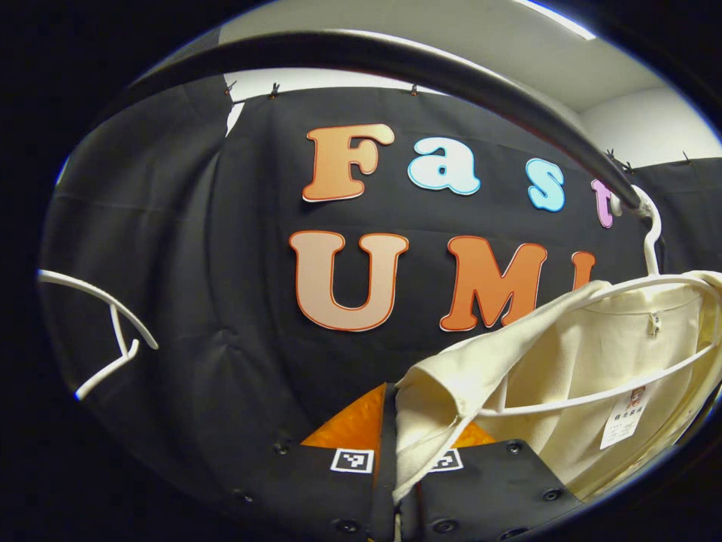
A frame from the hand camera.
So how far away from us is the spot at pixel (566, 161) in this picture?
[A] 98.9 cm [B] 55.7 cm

B

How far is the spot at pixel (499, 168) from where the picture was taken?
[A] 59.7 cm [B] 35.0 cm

A

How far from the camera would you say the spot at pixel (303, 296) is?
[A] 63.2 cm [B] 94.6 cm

A

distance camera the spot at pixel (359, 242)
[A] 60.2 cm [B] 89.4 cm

A

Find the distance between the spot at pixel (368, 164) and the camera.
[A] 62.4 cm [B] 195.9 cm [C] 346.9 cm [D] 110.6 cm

A

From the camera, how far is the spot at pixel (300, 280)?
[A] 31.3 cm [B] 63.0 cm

B

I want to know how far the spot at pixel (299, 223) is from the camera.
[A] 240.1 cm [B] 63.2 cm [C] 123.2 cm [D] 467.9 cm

B

